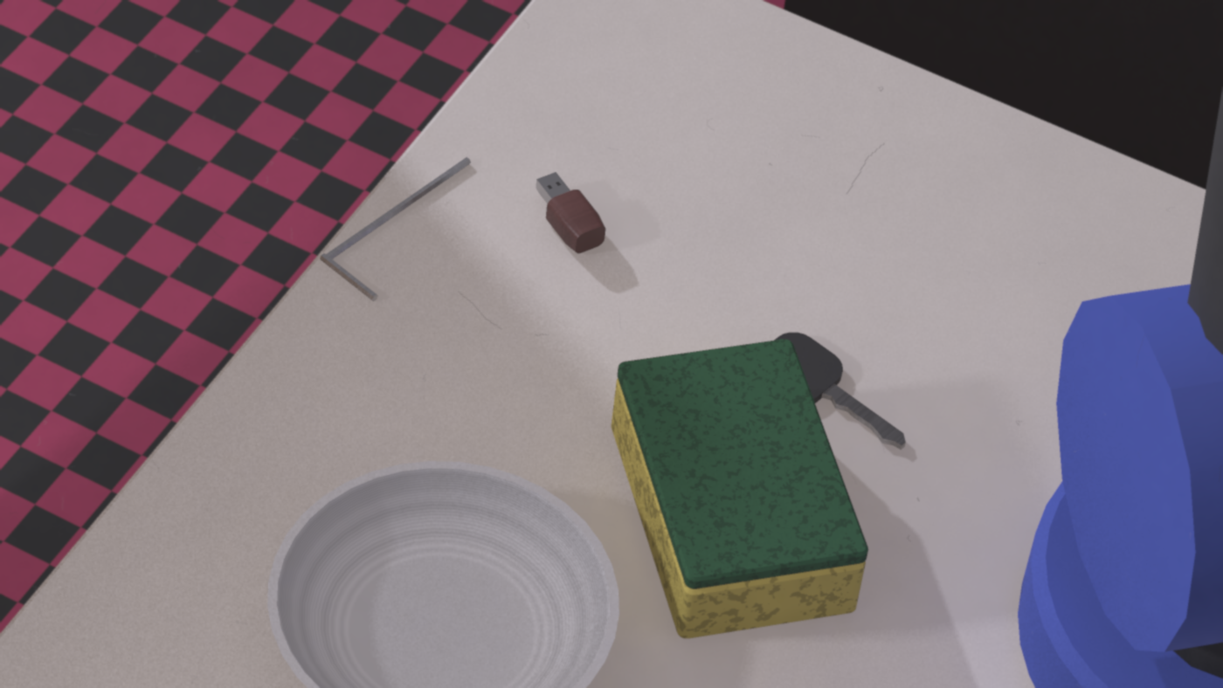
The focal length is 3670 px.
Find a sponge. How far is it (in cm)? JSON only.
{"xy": [737, 488], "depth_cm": 118.0}
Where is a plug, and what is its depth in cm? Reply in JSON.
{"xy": [570, 214], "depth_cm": 128.3}
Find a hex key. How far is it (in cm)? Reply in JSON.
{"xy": [379, 223], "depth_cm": 128.7}
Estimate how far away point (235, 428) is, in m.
1.224
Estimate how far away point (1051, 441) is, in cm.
124.7
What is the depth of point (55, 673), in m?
1.153
